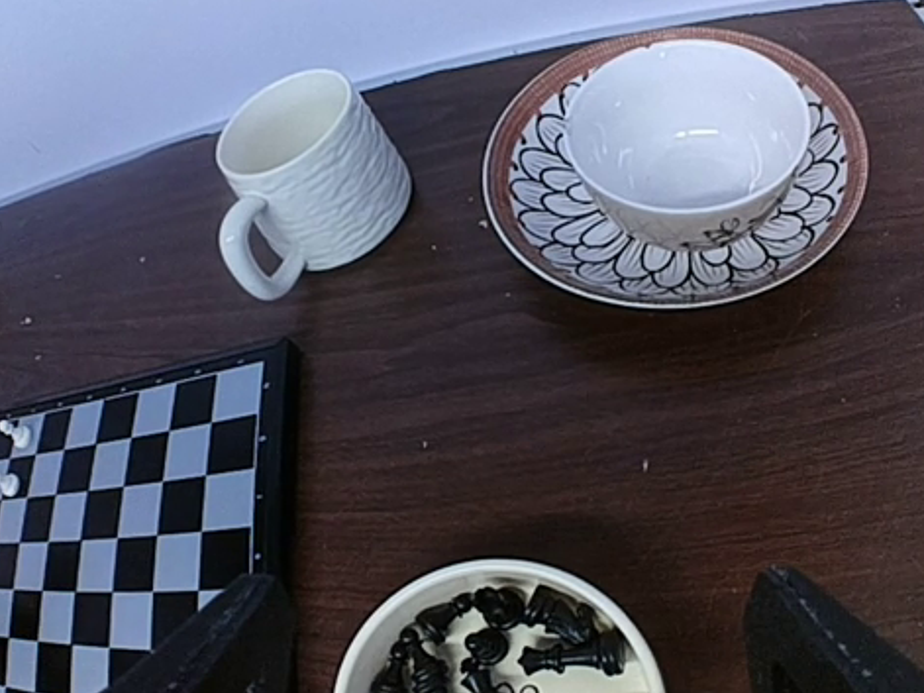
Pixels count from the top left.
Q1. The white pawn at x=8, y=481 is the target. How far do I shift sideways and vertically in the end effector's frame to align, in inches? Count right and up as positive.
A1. (-13.2, -7.3)

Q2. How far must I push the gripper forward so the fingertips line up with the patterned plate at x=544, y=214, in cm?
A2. 28.0

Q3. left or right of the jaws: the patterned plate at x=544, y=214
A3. right

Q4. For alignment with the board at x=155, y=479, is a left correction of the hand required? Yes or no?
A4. yes

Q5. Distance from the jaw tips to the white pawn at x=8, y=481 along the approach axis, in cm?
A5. 18.9

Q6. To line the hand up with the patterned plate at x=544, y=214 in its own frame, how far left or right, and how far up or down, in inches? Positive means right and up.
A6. (0.7, -1.4)

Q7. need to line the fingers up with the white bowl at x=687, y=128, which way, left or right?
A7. right

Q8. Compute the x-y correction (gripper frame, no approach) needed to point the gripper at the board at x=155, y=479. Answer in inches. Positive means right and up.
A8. (-7.8, -6.0)

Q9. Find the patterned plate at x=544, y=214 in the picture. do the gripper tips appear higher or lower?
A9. lower

